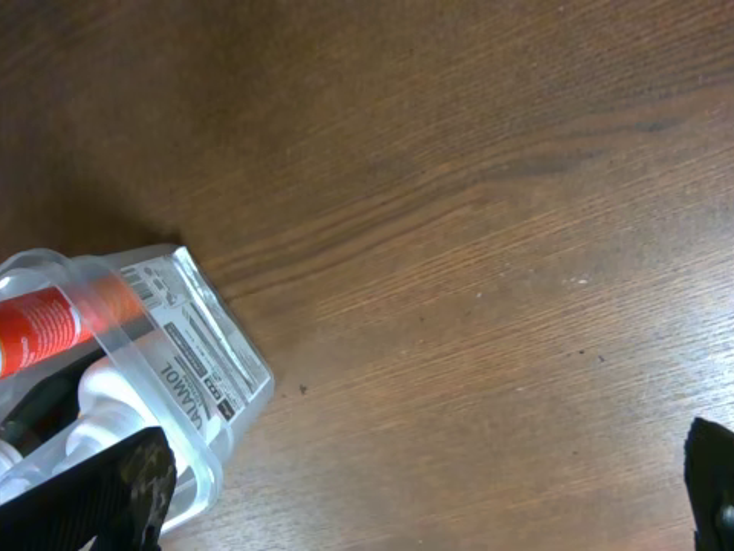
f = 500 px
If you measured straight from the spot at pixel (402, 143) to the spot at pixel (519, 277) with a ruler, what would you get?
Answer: About 9.6 cm, straight-line.
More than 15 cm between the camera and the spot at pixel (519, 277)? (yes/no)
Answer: yes
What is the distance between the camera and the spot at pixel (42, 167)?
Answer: 31.5 cm, roughly.
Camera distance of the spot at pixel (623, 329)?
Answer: The camera is 25.9 cm from the spot at pixel (623, 329).
